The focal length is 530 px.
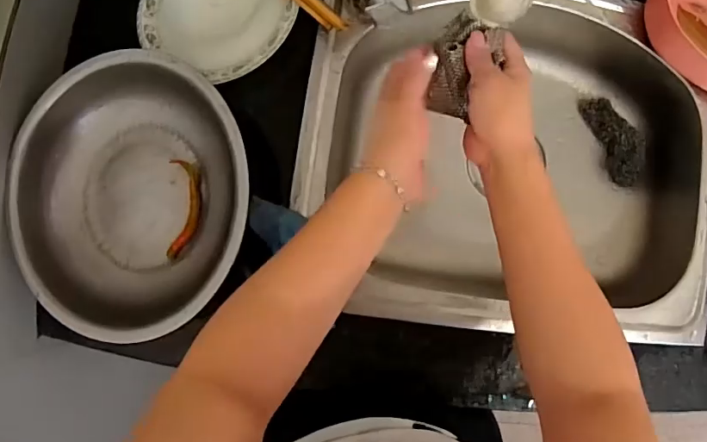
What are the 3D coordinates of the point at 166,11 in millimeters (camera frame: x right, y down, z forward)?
(-221, -240, 556)

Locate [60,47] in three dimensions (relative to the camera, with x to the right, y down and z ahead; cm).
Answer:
(-38.2, -21.9, 58.2)

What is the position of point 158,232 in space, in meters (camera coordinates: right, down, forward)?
(-0.235, 0.014, 0.609)

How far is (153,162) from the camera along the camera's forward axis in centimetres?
60.5

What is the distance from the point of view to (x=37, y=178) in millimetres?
555

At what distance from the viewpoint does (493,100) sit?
374 millimetres

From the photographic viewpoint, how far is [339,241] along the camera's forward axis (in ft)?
1.212

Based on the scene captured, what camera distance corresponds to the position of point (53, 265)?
1.809 ft

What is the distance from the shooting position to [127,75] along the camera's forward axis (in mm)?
556

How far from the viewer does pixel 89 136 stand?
57.1 centimetres

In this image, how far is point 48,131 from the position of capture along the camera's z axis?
1.781 feet

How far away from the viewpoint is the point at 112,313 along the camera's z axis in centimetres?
52.4
